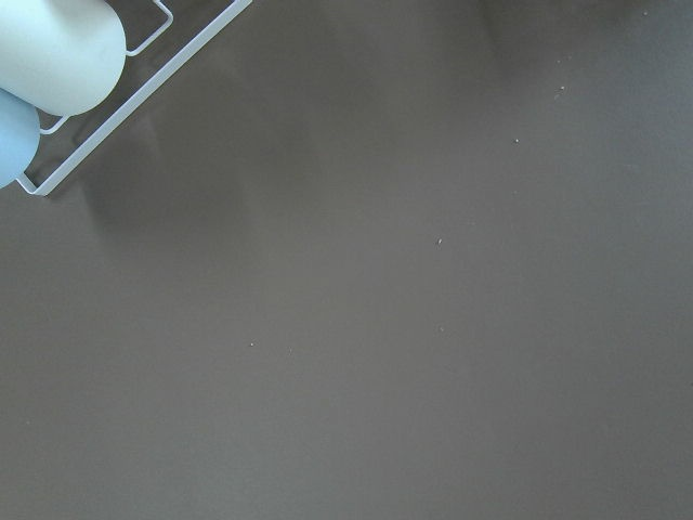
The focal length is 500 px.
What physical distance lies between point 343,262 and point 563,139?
183mm

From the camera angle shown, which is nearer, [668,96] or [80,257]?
[668,96]

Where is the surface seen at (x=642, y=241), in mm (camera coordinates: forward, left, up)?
(363, -213, 16)

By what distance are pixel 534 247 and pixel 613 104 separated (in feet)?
0.38

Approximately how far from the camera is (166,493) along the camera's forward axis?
1.307 feet

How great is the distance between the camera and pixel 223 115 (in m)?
0.38

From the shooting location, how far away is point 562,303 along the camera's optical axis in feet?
1.21

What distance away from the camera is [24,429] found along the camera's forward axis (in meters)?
0.41

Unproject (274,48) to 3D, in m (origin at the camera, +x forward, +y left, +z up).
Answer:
(0.378, 0.054, 0.161)

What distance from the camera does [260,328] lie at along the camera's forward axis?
387 millimetres

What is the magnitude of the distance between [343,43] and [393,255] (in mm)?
161

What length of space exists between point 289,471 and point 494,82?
1.085 feet

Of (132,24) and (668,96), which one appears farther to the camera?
(132,24)

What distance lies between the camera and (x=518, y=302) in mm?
372

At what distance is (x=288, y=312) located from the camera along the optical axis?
1.264 ft

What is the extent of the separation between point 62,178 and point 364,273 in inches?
9.74

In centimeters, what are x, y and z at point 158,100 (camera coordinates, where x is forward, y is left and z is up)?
(38.7, 14.5, 12.5)

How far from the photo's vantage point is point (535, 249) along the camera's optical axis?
1.211 feet

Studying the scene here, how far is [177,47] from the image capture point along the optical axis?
382mm

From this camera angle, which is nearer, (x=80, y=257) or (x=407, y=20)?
(x=407, y=20)

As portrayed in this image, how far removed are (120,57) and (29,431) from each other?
305 millimetres
